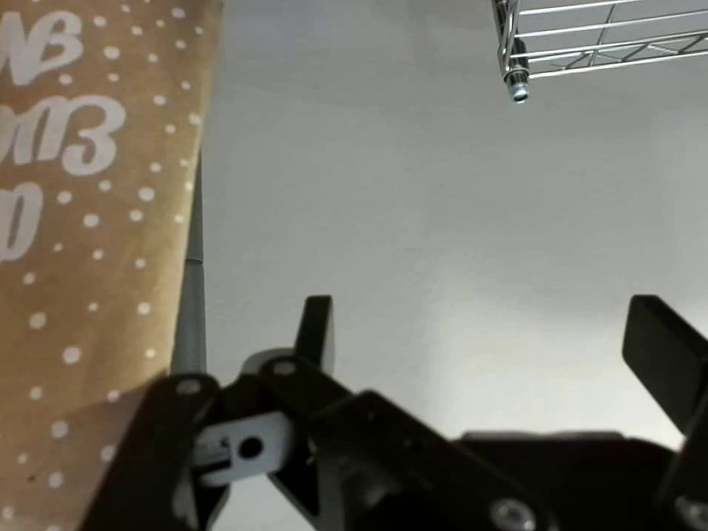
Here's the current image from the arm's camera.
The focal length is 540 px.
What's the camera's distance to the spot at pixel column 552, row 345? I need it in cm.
Roughly 60.9cm.

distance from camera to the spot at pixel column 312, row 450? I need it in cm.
Roughly 10.2cm.

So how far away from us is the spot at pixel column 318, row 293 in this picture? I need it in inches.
Roughly 24.1in.

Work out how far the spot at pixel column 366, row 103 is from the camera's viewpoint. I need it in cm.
Roughly 69.3cm.

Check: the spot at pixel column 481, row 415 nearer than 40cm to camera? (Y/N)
N.

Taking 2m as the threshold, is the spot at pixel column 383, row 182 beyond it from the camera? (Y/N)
N.

